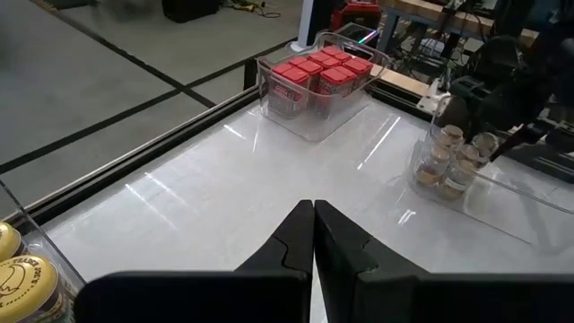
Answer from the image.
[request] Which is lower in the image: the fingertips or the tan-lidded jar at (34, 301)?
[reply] The tan-lidded jar at (34, 301) is lower in the image.
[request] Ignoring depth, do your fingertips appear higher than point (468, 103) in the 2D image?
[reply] No.
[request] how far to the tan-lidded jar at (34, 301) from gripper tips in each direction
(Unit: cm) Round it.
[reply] 19 cm left, 11 cm down and 6 cm forward to get there.
